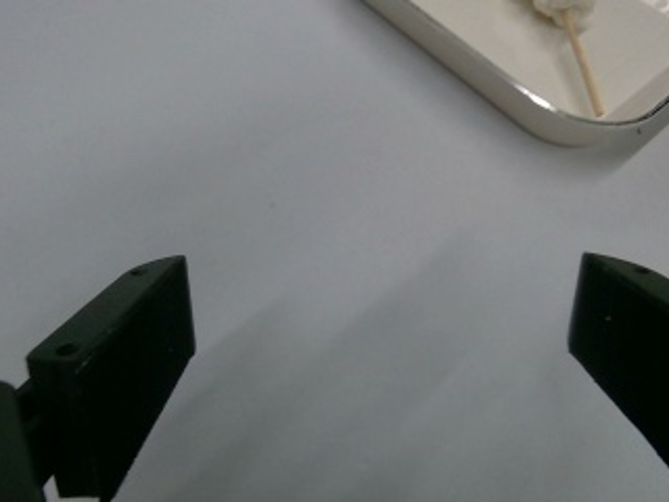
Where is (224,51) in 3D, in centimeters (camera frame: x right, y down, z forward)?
(-4.2, -7.7, 17.5)

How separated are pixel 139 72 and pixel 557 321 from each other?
16.6 centimetres

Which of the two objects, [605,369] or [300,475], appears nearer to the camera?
[605,369]

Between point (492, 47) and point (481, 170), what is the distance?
65 mm

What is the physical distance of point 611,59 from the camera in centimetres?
18.8

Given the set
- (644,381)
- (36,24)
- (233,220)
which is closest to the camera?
(644,381)

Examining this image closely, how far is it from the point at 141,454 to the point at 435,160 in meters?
0.125

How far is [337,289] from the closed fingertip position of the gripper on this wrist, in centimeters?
2.1

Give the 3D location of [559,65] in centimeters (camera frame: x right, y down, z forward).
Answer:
(9.2, -7.5, 18.4)

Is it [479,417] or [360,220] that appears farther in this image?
[360,220]

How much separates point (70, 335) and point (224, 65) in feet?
0.441

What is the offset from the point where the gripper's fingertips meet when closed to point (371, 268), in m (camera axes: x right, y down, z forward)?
(0.001, -0.002, 0.023)

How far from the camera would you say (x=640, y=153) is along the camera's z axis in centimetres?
16.7

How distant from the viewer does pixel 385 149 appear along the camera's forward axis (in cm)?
15.8

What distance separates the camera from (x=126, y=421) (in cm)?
7.0

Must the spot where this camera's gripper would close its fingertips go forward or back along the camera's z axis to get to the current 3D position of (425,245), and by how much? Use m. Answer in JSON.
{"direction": "forward", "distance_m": 0.028}

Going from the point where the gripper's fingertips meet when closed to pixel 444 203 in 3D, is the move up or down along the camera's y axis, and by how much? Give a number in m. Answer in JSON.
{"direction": "up", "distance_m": 0.023}

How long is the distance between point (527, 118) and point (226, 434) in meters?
0.139

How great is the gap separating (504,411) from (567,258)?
0.055m

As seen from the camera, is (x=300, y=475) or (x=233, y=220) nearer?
(x=300, y=475)

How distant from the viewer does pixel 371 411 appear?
0.386ft

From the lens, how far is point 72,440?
0.201 feet

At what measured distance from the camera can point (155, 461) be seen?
0.355 feet

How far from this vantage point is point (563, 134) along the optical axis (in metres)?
0.155

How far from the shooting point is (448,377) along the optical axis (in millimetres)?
123

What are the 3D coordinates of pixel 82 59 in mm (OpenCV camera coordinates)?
(-93, -71, 167)

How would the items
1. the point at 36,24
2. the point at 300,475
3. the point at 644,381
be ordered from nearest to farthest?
the point at 644,381, the point at 300,475, the point at 36,24
